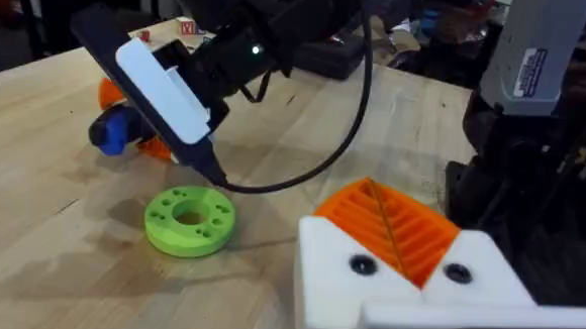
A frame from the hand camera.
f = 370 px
What is the true 3D distance from the surface at column 279, row 207 to the surface at column 38, row 291?
A) 103.3 centimeters
B) 39.1 centimeters
C) 24.1 centimeters
D) 63.6 centimeters
C
From where this photo was taken, how far away is the surface at column 279, row 207?
A) 192.8 centimeters
B) 70.6 centimeters
C) 42.7 centimeters
D) 116.7 centimeters
C
Depth estimate for the surface at column 106, row 267, please.
A) 31.9 centimeters
B) 14.5 centimeters
A
the depth at the surface at column 452, row 19?
A) 275.5 centimeters
B) 432.9 centimeters
C) 680.1 centimeters
D) 175.4 centimeters
D
Which is farther from the spot the photo was taken from, the surface at column 164, row 119 or the surface at column 172, row 247?
A) the surface at column 172, row 247
B) the surface at column 164, row 119
A
distance camera the surface at column 38, row 291
A) 18.9 centimeters
B) 29.0 centimeters
B
